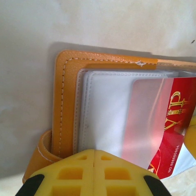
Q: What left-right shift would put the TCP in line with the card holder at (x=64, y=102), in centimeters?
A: 1.4cm left.
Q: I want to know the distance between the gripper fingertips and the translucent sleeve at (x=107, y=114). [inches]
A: 1.1in.
